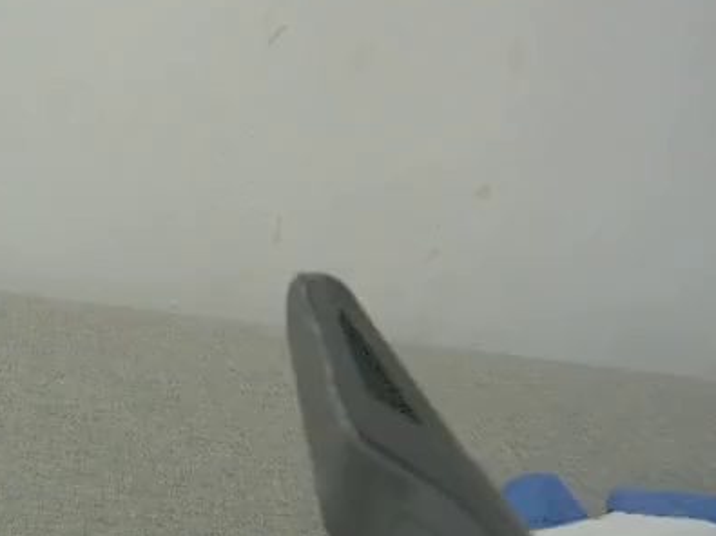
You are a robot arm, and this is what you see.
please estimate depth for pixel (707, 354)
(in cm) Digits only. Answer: 71.3
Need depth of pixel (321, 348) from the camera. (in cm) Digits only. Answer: 9.5
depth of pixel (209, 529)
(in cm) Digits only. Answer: 30.8
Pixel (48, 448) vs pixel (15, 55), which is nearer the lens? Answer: pixel (48, 448)
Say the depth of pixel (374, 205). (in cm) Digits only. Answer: 60.0
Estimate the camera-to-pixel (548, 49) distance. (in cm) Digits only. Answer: 56.8
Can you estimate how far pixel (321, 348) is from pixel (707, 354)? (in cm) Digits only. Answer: 66.6
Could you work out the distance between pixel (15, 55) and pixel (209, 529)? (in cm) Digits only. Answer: 32.5
